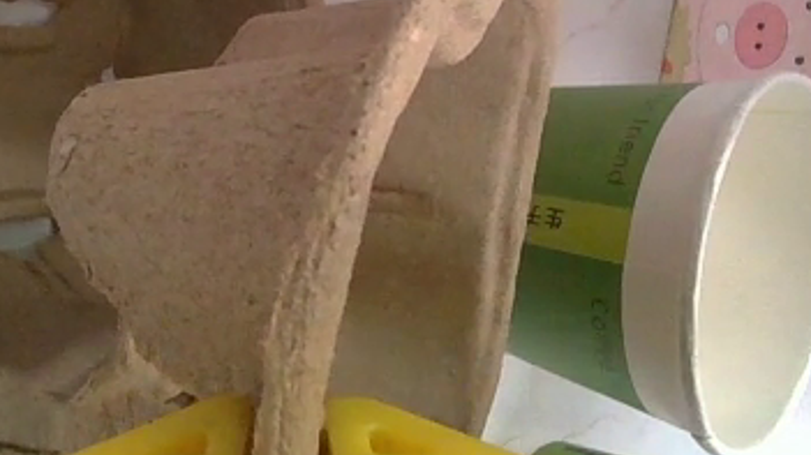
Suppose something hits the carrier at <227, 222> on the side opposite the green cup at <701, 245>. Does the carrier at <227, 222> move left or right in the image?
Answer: right
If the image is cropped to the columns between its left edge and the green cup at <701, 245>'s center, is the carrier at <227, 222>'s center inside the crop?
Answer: yes
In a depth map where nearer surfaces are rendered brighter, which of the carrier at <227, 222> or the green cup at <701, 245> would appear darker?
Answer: the green cup
